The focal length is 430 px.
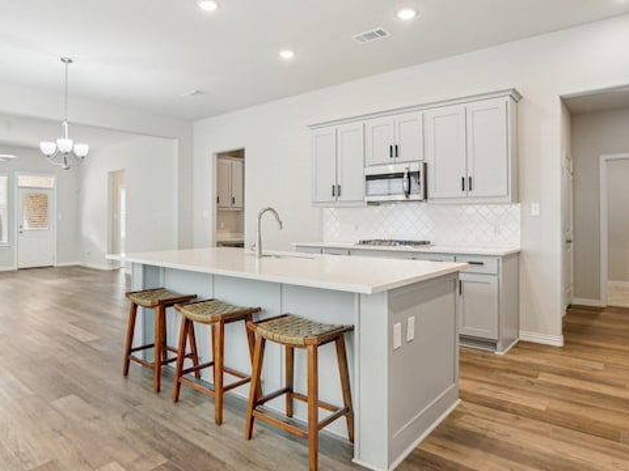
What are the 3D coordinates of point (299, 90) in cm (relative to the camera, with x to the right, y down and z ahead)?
(-20, -191, 571)

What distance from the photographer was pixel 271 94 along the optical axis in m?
5.89

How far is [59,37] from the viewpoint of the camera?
402cm

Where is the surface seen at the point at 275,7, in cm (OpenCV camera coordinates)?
(-31, -184, 348)

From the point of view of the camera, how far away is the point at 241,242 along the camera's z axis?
7.77 meters

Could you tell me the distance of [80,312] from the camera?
5.46 meters

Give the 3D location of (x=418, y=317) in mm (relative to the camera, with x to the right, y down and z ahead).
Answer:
(552, 433, 2282)

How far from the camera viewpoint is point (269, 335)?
216 cm

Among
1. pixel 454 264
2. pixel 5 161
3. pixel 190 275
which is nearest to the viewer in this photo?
pixel 454 264

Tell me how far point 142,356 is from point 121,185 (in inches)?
292

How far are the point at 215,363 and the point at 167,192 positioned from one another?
5.91m

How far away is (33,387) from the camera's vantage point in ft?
10.0

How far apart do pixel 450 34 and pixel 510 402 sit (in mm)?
3157

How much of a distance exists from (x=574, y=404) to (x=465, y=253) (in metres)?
1.46

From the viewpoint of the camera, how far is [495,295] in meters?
3.69

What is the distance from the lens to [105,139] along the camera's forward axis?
29.1 feet

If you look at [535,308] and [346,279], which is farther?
[535,308]

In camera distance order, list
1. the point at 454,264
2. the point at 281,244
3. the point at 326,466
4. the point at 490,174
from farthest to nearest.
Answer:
the point at 281,244
the point at 490,174
the point at 454,264
the point at 326,466

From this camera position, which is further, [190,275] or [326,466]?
[190,275]

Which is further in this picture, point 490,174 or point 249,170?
point 249,170

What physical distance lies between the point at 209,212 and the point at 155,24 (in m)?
3.79

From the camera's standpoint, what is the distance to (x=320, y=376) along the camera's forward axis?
94.3 inches

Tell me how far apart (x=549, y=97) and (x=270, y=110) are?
12.0ft
